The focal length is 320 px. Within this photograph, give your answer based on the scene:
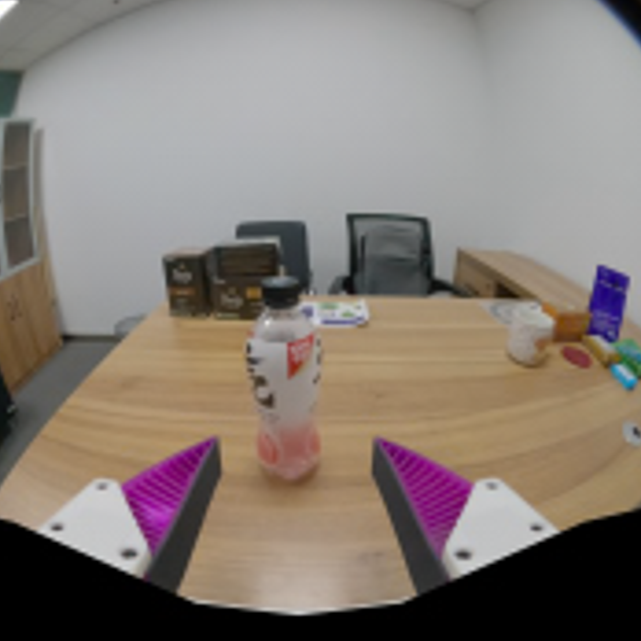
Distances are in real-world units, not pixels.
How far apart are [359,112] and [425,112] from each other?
0.41 meters

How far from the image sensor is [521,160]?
4.606ft

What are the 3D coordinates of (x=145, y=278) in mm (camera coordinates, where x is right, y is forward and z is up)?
(-1128, 1860, 279)

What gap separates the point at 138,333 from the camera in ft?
2.05

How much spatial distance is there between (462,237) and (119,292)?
2284 mm

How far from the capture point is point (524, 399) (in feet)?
1.41

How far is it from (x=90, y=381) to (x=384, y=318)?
61.4 cm

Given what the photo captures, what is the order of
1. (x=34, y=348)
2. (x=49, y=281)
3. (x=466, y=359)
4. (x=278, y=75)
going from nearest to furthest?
(x=466, y=359) < (x=278, y=75) < (x=34, y=348) < (x=49, y=281)

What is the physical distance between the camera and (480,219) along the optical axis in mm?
1803

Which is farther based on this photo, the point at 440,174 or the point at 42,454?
the point at 440,174

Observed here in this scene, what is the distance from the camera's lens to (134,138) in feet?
4.91

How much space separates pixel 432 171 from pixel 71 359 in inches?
105.22

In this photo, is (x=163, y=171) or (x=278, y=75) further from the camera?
(x=163, y=171)

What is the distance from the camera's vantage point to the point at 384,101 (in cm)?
151.8

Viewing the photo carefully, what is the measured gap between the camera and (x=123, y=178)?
1.59 m

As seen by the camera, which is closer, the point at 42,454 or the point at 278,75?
the point at 42,454

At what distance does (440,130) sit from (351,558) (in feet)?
6.69

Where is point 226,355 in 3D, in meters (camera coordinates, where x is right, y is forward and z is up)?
(-0.165, 0.552, -0.062)

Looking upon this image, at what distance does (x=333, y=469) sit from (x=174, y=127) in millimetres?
1961

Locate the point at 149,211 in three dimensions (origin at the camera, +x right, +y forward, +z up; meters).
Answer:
(-1.041, 1.699, 0.675)

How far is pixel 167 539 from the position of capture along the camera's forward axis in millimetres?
67

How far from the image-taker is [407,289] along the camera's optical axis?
1370 mm

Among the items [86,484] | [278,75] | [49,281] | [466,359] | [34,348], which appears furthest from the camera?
[49,281]
